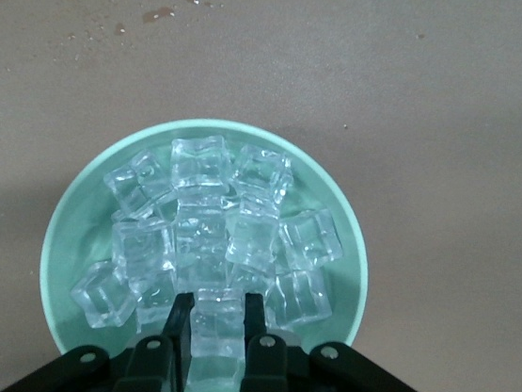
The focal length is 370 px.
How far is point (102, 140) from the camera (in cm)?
19.4
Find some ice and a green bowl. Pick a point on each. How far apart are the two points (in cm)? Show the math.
Ice: at (105, 300), depth ~ 16.5 cm
Green bowl: at (78, 232), depth ~ 15.7 cm
Difference across the image ~ 3.3 cm
Depth difference = 16.5 - 15.7 = 0.8 cm
Total distance = sqrt(difference across the image**2 + depth difference**2) = sqrt(3.3**2 + 0.8**2) = 3.4 cm
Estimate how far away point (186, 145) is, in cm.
16.1
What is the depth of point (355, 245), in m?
0.153
